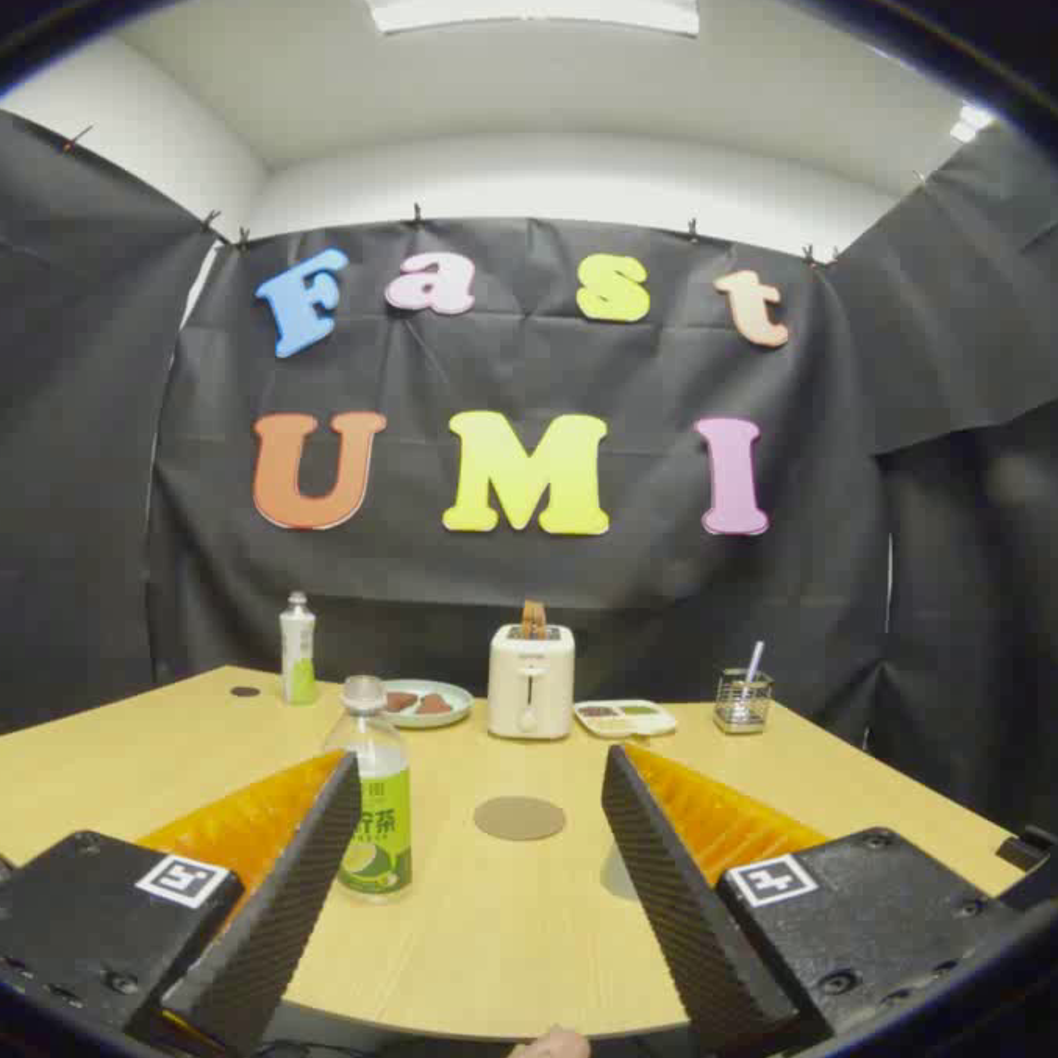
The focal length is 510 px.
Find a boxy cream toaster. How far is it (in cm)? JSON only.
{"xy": [532, 682], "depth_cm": 68.5}
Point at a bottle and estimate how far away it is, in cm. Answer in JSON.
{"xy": [374, 794], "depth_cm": 27.5}
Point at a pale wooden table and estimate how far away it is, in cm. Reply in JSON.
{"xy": [163, 766], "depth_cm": 44.2}
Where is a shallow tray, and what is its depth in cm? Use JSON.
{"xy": [625, 716], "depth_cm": 74.4}
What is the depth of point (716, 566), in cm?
97.5
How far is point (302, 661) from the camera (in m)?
0.779
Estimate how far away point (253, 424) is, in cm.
104.4
